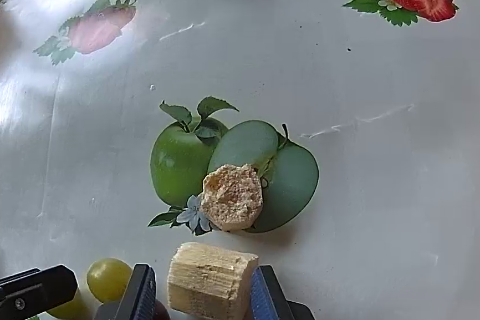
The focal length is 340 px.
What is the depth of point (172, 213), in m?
0.181
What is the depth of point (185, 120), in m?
0.196
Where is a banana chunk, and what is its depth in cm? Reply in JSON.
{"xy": [210, 279], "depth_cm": 12.8}
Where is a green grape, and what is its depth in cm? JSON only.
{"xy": [108, 276], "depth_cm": 15.7}
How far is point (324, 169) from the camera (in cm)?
16.2
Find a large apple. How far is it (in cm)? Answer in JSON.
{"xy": [182, 151], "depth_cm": 19.0}
